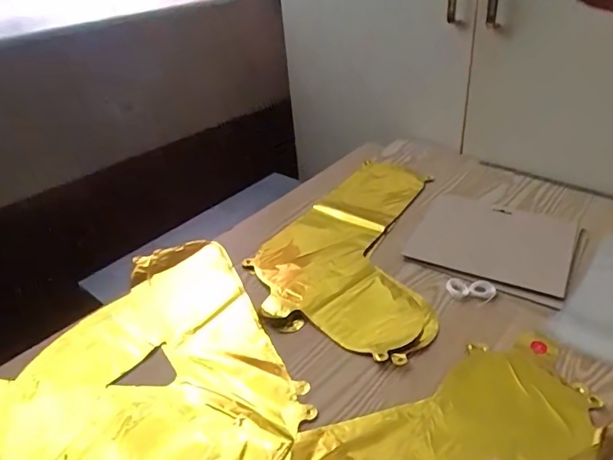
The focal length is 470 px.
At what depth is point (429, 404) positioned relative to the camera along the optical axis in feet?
1.395

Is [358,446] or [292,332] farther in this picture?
[292,332]

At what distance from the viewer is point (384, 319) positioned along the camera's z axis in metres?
0.514

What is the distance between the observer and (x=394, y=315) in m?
0.517

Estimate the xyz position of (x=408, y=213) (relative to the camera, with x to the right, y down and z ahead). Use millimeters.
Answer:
(152, -24, 698)

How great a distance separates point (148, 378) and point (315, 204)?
356mm

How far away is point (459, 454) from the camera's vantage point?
0.385 meters

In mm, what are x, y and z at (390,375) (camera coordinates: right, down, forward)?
(82, 142, 455)

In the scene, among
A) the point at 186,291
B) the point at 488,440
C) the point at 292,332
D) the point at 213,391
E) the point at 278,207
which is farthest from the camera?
the point at 278,207

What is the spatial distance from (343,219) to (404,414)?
0.320 m

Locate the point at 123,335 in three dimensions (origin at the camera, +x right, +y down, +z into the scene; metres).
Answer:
(-0.207, 0.120, 0.527)

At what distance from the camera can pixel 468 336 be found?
1.597 feet

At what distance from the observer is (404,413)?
421 millimetres

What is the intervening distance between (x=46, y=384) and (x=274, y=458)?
259 millimetres

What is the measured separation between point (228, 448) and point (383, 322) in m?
0.205

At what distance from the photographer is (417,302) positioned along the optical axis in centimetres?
54.2

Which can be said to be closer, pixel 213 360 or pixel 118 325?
pixel 213 360

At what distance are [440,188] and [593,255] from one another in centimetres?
24.2

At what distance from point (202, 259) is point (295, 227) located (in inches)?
5.47

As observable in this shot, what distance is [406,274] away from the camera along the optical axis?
1.922 feet

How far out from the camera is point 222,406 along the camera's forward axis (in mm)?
439

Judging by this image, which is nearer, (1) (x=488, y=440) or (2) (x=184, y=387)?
(1) (x=488, y=440)

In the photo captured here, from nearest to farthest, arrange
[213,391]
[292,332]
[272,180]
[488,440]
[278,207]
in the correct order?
[488,440]
[213,391]
[292,332]
[278,207]
[272,180]
